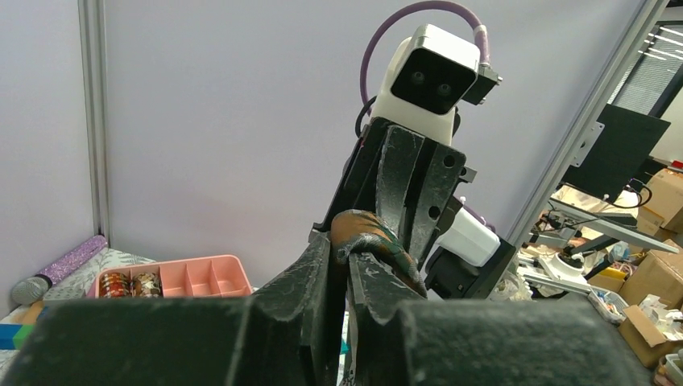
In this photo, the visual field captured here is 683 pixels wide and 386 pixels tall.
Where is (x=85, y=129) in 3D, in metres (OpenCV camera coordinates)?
(-0.592, -0.156, 0.787)

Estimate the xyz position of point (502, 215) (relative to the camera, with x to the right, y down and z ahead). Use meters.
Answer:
(0.393, 0.047, 0.849)

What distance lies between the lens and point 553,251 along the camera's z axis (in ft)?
4.739

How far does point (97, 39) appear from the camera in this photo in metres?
0.718

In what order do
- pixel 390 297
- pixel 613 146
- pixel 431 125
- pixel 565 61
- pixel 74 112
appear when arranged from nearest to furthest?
1. pixel 390 297
2. pixel 431 125
3. pixel 565 61
4. pixel 74 112
5. pixel 613 146

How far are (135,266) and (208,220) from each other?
19.7cm

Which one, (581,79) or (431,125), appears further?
(581,79)

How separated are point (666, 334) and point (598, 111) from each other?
227.2 centimetres

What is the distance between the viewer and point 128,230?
93.2 cm

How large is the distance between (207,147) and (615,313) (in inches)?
123.23

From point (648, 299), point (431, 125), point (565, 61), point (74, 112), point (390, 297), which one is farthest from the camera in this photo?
point (648, 299)

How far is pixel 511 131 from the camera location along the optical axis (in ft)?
2.495

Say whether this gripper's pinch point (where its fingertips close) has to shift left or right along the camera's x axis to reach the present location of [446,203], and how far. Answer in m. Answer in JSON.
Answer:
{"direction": "right", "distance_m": 0.064}

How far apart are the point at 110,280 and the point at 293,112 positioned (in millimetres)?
530

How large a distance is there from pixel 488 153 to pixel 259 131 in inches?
20.65

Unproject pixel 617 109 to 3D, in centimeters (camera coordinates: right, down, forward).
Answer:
(64.6, -20.5, 80.7)

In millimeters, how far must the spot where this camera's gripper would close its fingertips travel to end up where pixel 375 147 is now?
86

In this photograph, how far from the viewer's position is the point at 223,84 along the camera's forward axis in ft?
2.476

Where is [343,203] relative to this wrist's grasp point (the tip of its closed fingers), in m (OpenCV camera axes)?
(0.002, -0.014, 0.083)

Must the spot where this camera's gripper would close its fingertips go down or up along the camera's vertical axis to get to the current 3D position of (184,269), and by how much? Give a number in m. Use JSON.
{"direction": "down", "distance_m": 0.160}

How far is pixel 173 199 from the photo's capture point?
2.896ft

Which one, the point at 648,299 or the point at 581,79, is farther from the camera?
the point at 648,299

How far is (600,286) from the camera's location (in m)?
2.883

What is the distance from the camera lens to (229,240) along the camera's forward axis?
3.037ft

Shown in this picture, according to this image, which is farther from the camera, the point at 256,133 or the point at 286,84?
the point at 256,133

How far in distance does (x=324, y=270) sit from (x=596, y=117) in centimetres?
84.8

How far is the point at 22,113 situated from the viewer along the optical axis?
626 mm
